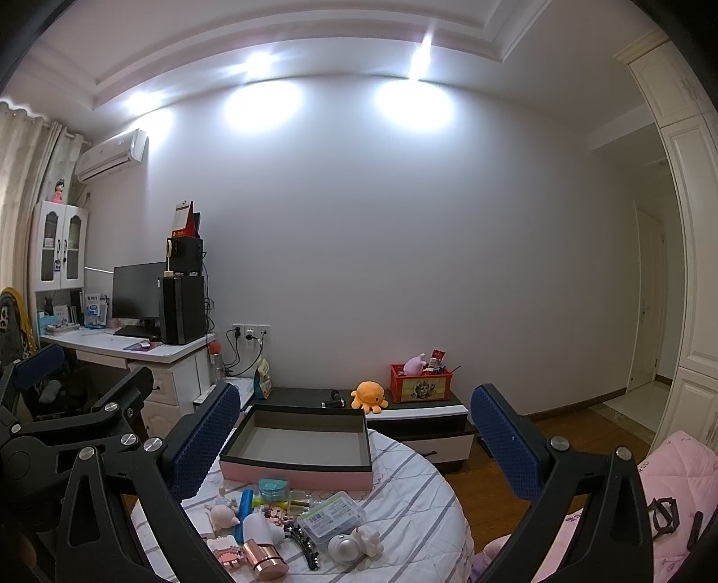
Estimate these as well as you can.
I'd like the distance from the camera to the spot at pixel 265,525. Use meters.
0.273 m
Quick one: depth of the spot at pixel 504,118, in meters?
1.525 m
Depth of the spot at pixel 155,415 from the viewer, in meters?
1.088 m
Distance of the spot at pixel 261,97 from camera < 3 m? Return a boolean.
true
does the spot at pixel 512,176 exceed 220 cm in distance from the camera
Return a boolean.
false
